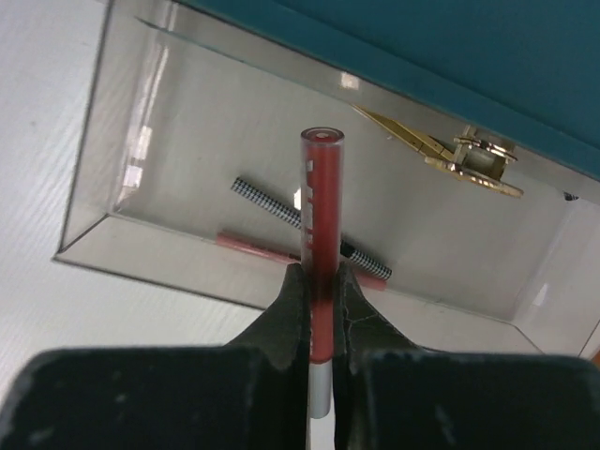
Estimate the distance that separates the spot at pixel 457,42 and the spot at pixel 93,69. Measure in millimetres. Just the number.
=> 222
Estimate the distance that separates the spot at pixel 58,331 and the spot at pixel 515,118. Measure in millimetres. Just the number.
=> 312
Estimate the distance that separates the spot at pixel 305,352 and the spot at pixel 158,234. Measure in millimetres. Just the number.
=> 232
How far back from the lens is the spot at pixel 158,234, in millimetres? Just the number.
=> 281
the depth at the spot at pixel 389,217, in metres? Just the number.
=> 0.294
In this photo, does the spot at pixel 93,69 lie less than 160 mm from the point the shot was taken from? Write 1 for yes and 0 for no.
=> 0
